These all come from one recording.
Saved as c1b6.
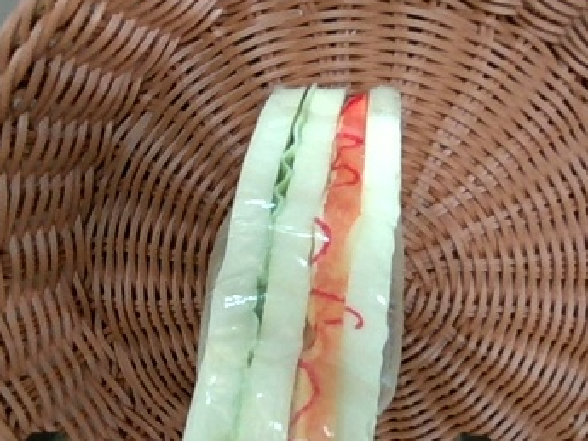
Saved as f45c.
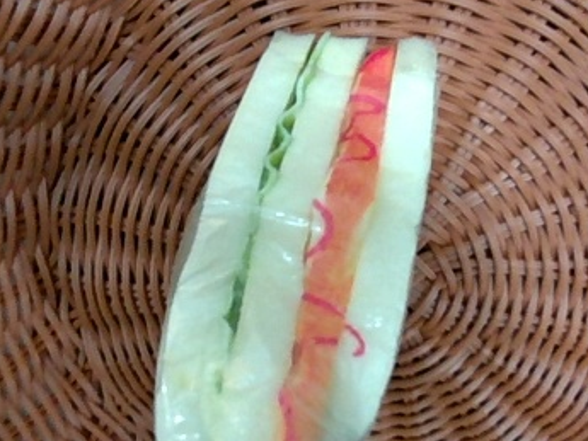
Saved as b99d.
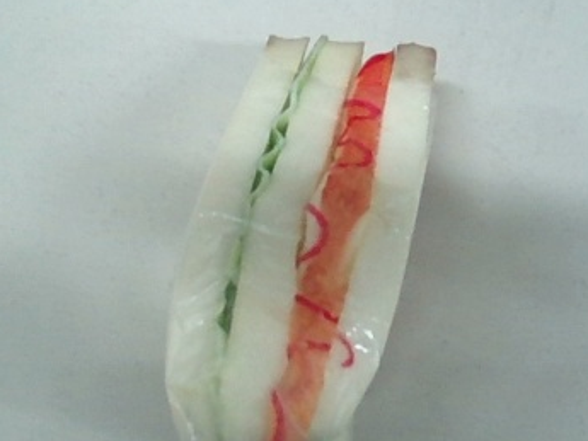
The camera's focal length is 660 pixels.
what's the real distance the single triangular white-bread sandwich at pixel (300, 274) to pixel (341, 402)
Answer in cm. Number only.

2.6

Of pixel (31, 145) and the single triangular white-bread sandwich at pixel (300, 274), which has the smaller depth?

single triangular white-bread sandwich at pixel (300, 274)

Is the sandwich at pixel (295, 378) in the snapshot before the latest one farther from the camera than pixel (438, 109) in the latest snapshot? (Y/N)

N

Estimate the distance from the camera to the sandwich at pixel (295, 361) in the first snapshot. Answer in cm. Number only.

17.3

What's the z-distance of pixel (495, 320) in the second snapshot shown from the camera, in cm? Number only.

21.7

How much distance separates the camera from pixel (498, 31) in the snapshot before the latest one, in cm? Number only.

19.9

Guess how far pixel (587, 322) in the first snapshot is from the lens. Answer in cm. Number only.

25.3

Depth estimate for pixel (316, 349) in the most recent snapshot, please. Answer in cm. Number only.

12.6

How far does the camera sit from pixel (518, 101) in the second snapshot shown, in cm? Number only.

20.1

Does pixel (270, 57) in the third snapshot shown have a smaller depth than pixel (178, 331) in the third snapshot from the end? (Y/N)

Y

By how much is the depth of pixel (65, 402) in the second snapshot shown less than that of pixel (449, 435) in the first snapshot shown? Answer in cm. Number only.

3.6

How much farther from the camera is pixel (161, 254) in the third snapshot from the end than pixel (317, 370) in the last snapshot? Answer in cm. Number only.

13.8

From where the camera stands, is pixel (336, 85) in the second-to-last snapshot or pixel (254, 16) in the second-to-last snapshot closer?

pixel (336, 85) in the second-to-last snapshot

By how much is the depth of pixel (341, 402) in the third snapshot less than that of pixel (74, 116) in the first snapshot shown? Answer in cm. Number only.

11.4

